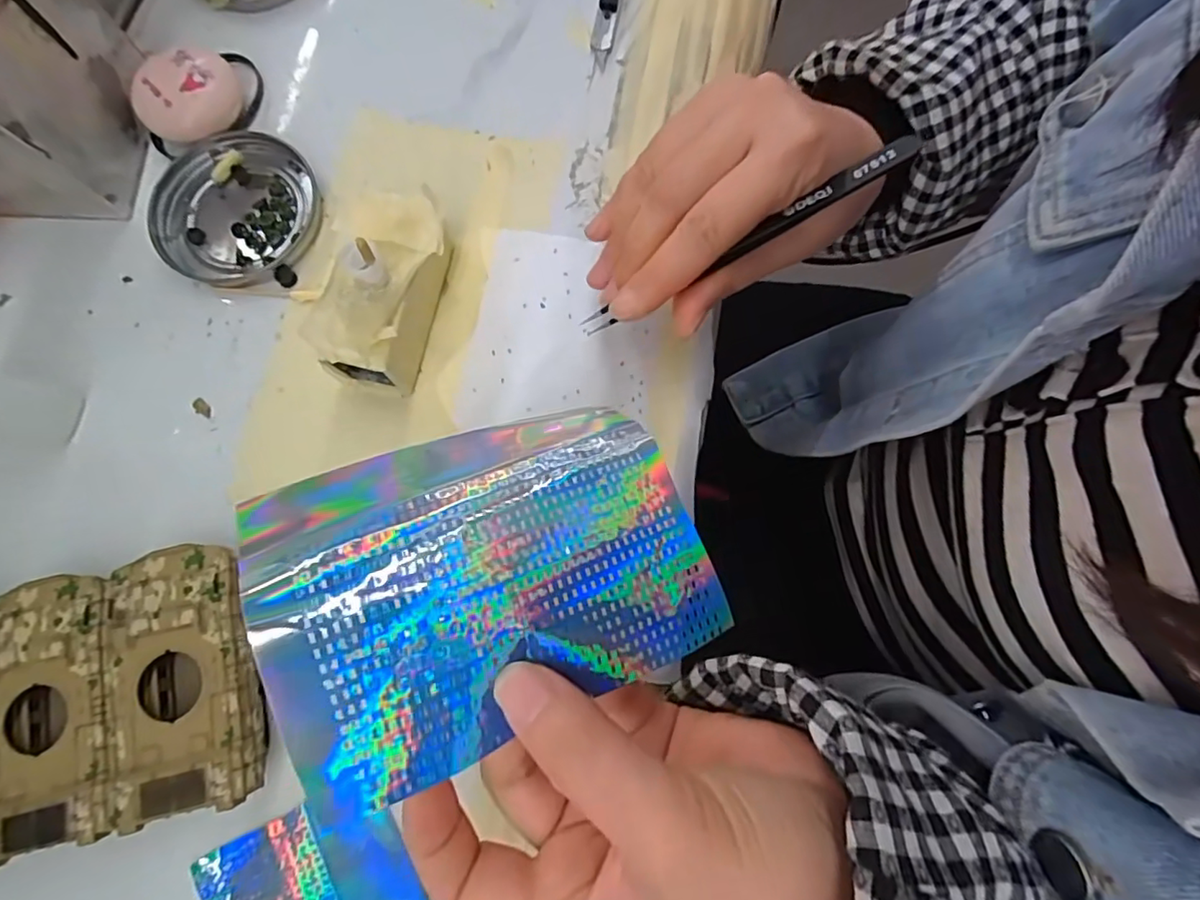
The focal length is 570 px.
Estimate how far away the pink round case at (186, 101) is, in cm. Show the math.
Edge pixels: (129, 95), (244, 95)
Physical span ≈ 5.6 cm
Span in the image = 244 − 129 = 115 px
Depth = focal length × physical span ÷ span in the image = 570 × 5.6 ÷ 115 = 27.8 cm
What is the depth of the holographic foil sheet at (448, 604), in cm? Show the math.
Edge pixels: (263, 682), (689, 513)
Physical span ≈ 13.2 cm
Span in the image = √((689 − 263)² + (682 − 513)²) = 458 px
Depth = focal length × physical span ÷ span in the image = 570 × 13.2 ÷ 458 = 16.4 cm
